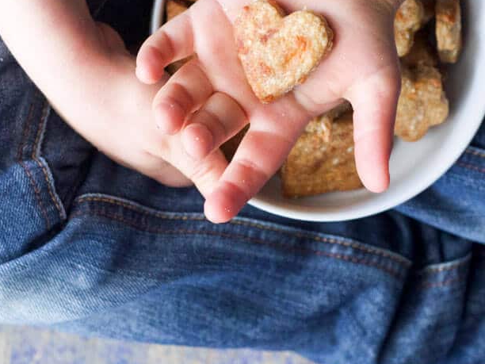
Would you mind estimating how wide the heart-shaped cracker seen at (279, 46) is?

0.036 metres

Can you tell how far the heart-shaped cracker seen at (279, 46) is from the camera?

0.425 metres

